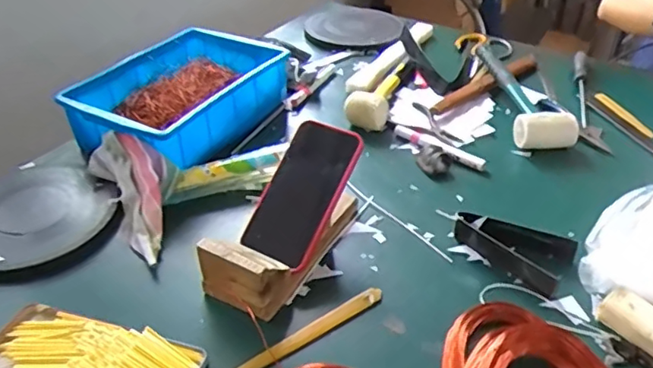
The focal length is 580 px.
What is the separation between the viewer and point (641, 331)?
1.724 ft

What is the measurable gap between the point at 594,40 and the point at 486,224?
6.949 feet

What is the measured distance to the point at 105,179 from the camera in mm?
703

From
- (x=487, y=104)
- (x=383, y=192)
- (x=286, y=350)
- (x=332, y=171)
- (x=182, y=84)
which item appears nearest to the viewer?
(x=286, y=350)

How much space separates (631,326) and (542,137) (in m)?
0.32

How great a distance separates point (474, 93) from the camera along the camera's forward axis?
0.91 meters

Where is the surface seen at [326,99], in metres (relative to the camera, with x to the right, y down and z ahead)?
(0.001, -0.139, 0.946)

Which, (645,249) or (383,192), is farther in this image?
(383,192)

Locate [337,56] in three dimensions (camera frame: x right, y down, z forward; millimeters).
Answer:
(20, -229, 1041)

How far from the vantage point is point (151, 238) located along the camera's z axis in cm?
63.6

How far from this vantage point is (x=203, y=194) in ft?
2.34

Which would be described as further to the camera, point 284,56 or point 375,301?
point 284,56

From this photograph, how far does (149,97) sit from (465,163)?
438 mm

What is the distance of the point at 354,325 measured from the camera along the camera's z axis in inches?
22.37

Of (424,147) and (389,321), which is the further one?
(424,147)

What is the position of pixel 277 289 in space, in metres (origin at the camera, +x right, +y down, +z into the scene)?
(-0.048, 0.104, 0.568)

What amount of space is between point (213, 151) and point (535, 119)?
439 millimetres

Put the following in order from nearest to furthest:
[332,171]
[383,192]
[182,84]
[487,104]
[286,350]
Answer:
[286,350] → [332,171] → [383,192] → [182,84] → [487,104]

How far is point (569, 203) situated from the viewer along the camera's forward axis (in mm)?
739

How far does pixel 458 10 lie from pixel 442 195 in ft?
3.96

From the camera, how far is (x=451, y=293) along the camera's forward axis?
1.955 feet

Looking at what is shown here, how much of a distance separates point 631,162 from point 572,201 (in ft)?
0.41

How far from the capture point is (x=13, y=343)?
1.715 feet
